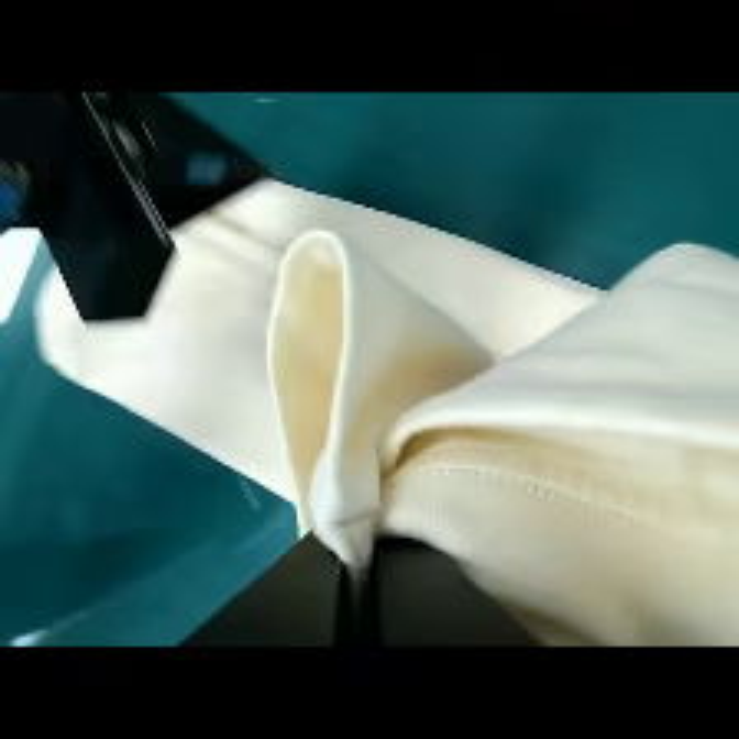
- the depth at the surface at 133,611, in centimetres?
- Roughly 49.5 centimetres from the viewpoint.
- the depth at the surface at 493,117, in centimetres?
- Roughly 39.8 centimetres from the viewpoint.
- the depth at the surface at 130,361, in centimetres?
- Roughly 48.6 centimetres from the viewpoint.
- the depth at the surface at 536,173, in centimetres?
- Roughly 38.8 centimetres from the viewpoint.
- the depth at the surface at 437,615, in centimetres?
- Roughly 11.2 centimetres from the viewpoint.
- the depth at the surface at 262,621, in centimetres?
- Roughly 11.2 centimetres from the viewpoint.
